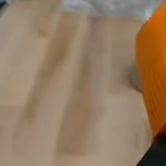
From where the picture was taken, point x=140, y=110 is about 31.1 cm away.
Along the camera's viewing axis, point x=20, y=59 is 40.1 cm out.
In camera coordinates, point x=29, y=89 has a depth of 35.3 cm.
Depth-wise, of point x=1, y=98 and point x=133, y=159, the nearer is point x=133, y=159.
Measured from the camera, point x=78, y=131 is 29.5 cm away.
